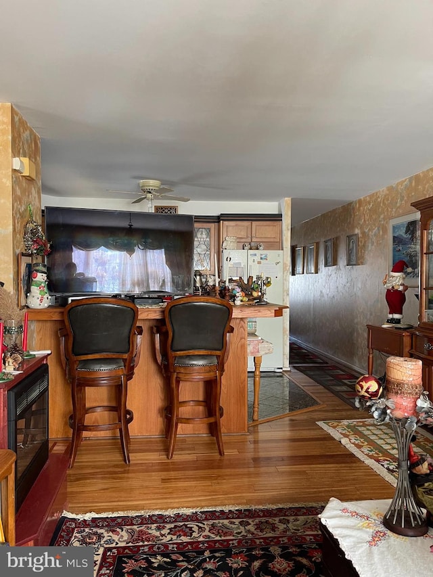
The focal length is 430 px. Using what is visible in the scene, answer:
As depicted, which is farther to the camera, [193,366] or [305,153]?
[305,153]

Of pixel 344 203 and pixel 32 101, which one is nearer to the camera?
pixel 32 101

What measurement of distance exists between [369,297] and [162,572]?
4.62 metres

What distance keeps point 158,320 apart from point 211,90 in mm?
1732

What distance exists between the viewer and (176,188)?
5.57 metres

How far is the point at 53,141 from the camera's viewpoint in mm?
3666

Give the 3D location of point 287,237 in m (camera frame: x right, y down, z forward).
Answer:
(1.04, -0.74, 6.21)

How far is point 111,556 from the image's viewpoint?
6.29 ft

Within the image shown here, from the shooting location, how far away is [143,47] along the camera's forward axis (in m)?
2.14

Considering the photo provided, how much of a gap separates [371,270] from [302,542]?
4233 mm

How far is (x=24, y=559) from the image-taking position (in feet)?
3.34

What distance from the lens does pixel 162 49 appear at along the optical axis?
2164 mm

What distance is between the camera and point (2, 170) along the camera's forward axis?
2846 mm

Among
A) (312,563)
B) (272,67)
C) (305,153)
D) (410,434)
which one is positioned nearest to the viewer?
(410,434)

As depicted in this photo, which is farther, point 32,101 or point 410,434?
point 32,101

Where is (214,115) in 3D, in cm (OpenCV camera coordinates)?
(-1, -123, 304)

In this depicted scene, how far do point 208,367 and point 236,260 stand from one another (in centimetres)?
312

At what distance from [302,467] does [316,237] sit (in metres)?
5.55

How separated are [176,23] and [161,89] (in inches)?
28.3

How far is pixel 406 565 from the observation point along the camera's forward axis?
1.25 m

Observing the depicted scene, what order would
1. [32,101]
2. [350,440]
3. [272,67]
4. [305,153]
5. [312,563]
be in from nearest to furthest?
[312,563], [272,67], [32,101], [350,440], [305,153]

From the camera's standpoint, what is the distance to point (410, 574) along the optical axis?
121 centimetres

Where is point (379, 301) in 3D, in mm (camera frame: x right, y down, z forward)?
(2065, 162, 5410)
